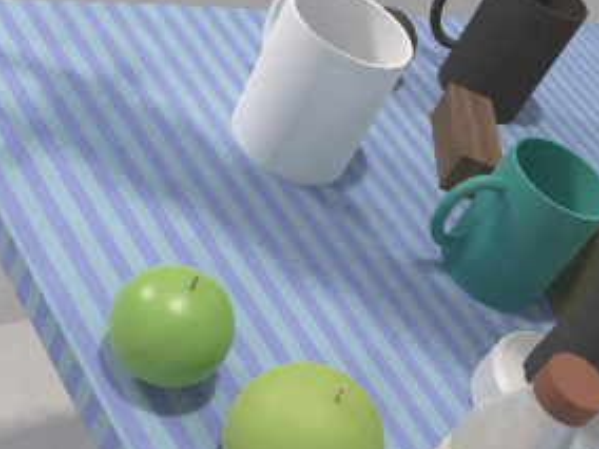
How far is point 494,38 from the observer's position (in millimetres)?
850

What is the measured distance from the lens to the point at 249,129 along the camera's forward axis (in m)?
0.703

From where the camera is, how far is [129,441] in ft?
1.633

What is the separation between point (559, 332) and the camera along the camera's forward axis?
585mm

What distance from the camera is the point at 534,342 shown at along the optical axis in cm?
63.5

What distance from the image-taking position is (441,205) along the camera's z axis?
2.174 feet

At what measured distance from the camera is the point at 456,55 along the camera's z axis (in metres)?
0.886
